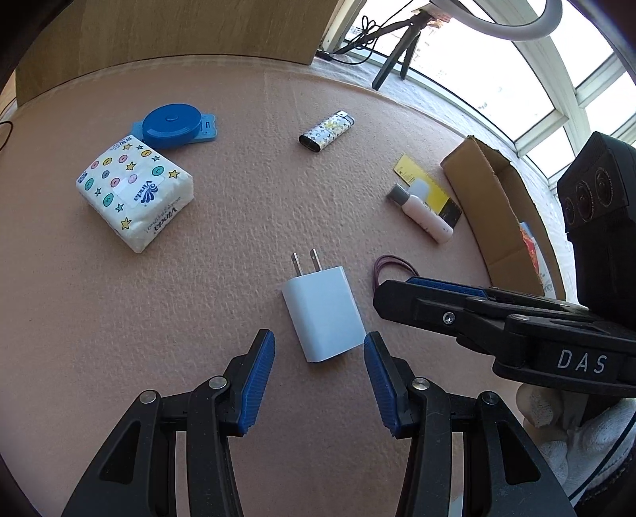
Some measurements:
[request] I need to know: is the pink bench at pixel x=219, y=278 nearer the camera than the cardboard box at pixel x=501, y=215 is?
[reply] yes
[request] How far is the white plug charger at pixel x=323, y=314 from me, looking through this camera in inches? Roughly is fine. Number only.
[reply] 5
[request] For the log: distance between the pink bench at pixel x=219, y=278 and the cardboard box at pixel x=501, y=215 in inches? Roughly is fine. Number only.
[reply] 11
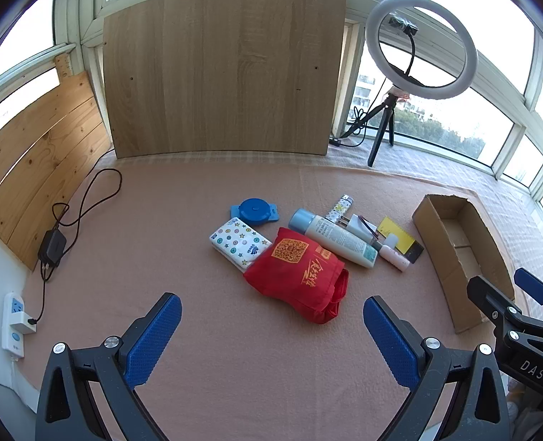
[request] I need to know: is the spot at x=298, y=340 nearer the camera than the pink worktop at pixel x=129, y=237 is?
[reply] yes
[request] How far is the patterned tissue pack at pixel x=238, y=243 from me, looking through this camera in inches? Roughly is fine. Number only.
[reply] 12
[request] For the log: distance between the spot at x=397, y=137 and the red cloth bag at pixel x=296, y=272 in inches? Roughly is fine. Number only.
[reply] 25
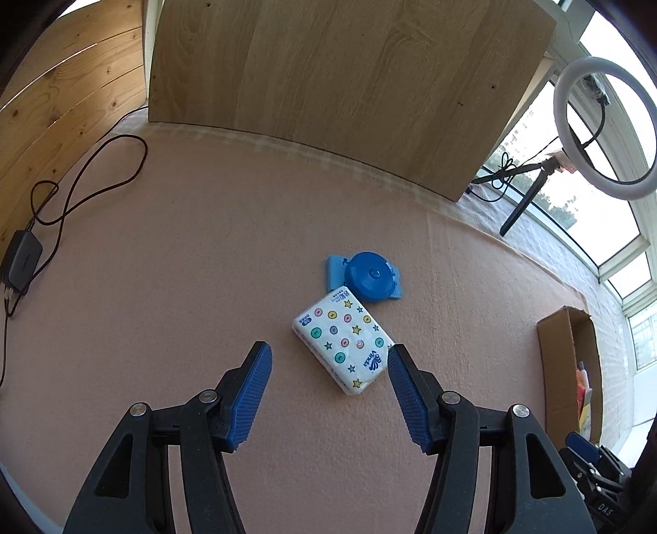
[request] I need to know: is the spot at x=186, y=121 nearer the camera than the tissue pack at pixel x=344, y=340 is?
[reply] no
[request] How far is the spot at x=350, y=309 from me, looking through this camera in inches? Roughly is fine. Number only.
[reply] 8
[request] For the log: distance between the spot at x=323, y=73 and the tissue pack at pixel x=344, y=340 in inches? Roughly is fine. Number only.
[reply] 13
